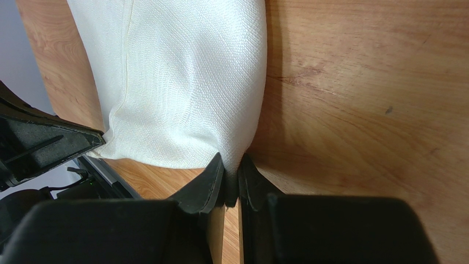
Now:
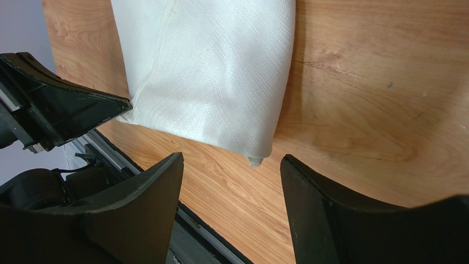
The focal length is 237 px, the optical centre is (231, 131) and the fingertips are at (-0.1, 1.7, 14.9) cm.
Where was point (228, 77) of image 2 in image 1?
[189, 99]
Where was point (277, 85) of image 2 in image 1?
[247, 106]
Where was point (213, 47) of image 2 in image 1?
[174, 60]
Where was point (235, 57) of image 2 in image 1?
[195, 71]
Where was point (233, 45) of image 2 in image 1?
[194, 56]
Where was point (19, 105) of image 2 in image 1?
out of view
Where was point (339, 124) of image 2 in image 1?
[326, 156]
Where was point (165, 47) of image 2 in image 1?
[129, 63]
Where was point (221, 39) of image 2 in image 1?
[183, 50]
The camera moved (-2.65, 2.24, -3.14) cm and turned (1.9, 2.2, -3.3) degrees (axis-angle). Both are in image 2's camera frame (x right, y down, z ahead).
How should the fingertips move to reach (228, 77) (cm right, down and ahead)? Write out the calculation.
Match in image 1: (189, 99)
Lens distortion: small
With the camera's turn undone = (189, 99) rotated by (-1.9, -2.2, 3.3) degrees = (181, 104)
Disparity in x = 181 - 228 = -47 px
Pixels from centre = 181 - 231 = -50 px
Depth = (focal length · move right - pixels from centre · move ahead) / disparity = (237 · (-2.65) - (-50) · (-3.14)) / (-47) = (-628.05 - 157) / (-47) = -785.05 / (-47) = 16.7 cm
Right of the camera = (x - centre x) · depth / focal length = (228 - 231) · 16.7 / 237 = -0.2 cm
Down from the camera = (y - centre y) · depth / focal length = (77 - 131) · 16.7 / 237 = -3.8 cm
From the fingertips = (right, down, depth) - fingertips = (-0.2, -3.8, 16.7) - (-0.1, 1.7, 14.9) = (-0.1, -5.5, 1.8) cm
Between the fingers? no
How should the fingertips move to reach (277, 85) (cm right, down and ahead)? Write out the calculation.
Match in image 1: (247, 106)
Lens distortion: small
With the camera's turn undone = (247, 106) rotated by (-1.9, -2.2, 3.3) degrees = (239, 115)
Disparity in x = 239 - 277 = -38 px
Pixels from centre = 239 - 231 = 8 px
Depth = (focal length · move right - pixels from centre · move ahead) / disparity = (237 · (-2.65) - 8 · (-3.14)) / (-38) = (-628.05 - (-25.12)) / (-38) = -602.93 / (-38) = 15.9 cm
Right of the camera = (x - centre x) · depth / focal length = (277 - 231) · 15.9 / 237 = 3.1 cm
Down from the camera = (y - centre y) · depth / focal length = (85 - 131) · 15.9 / 237 = -3.1 cm
From the fingertips = (right, down, depth) - fingertips = (3.1, -3.1, 15.9) - (-0.1, 1.7, 14.9) = (3.2, -4.8, 1.0) cm
Between the fingers? no
